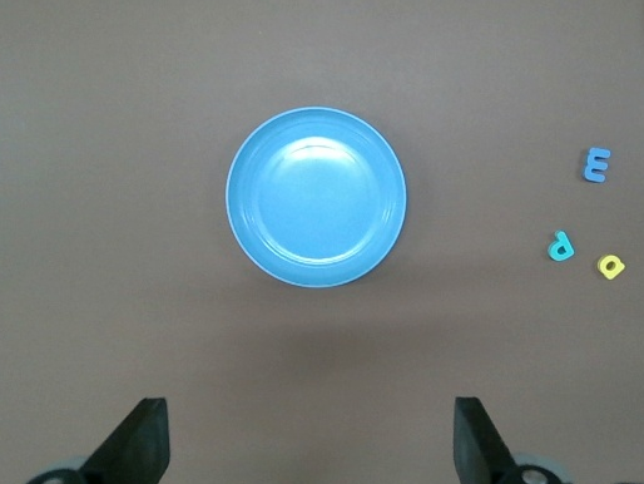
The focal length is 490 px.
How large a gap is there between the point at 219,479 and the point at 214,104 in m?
0.447

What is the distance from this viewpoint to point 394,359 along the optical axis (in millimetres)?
572

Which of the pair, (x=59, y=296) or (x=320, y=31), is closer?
(x=320, y=31)

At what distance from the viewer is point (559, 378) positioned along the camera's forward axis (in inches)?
22.26

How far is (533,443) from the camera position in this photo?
57.7 cm

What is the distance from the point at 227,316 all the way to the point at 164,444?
0.425m

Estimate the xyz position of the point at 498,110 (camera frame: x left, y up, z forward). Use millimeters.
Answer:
(-196, 146, 527)

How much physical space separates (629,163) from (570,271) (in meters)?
0.138

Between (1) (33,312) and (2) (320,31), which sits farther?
(1) (33,312)

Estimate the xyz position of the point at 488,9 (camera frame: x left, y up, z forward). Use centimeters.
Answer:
(-18.1, 25.4, 51.2)

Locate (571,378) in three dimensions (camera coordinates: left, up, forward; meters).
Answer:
(-0.296, -0.161, 0.565)

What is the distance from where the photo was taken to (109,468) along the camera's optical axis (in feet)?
0.388

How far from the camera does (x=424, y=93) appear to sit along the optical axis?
529 millimetres

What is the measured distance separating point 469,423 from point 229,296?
0.464m

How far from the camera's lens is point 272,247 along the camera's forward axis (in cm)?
55.4

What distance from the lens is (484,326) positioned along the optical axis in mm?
562

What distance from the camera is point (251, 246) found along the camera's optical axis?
0.545 metres

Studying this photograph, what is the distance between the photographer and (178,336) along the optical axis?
58.2 centimetres

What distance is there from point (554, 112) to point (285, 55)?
306mm

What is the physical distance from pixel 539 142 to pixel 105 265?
1.692 feet
